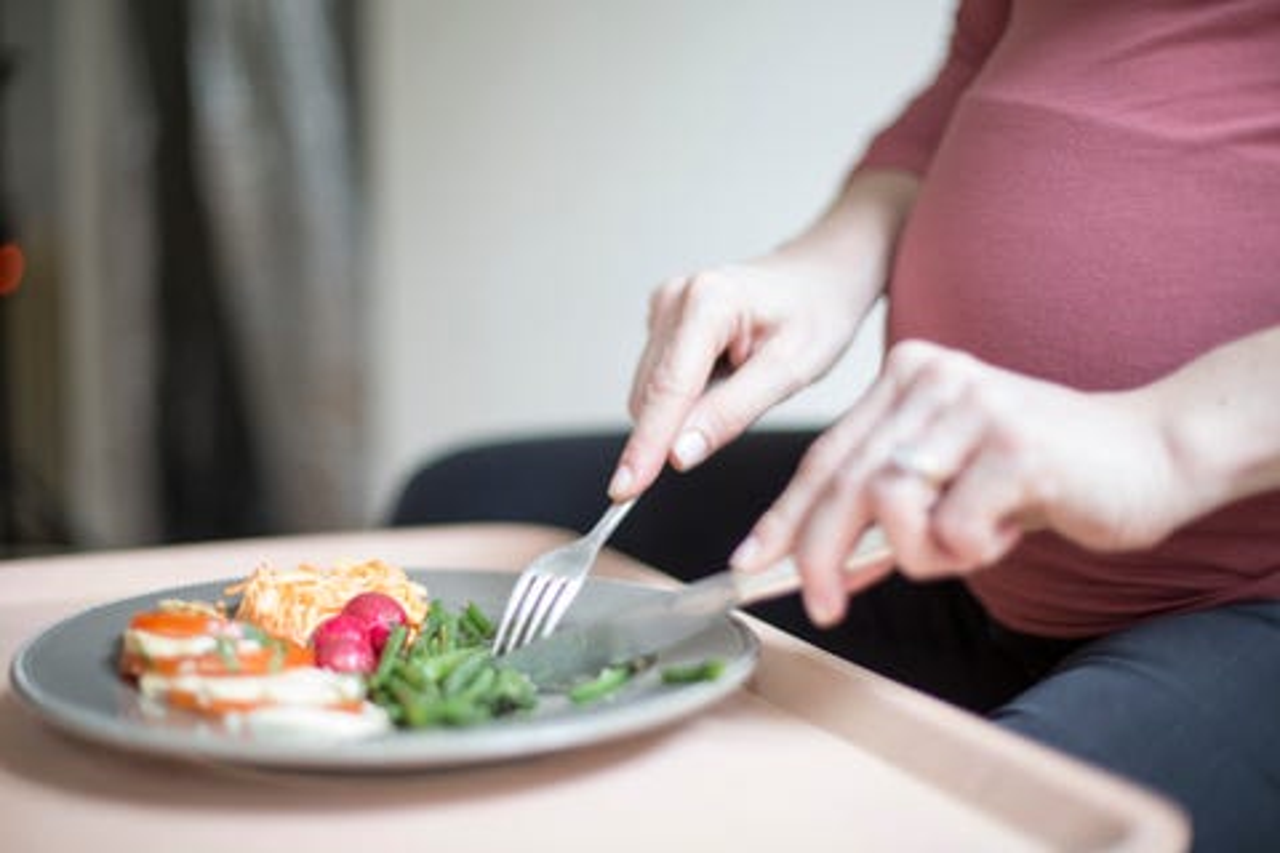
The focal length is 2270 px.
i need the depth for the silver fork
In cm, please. 77.2
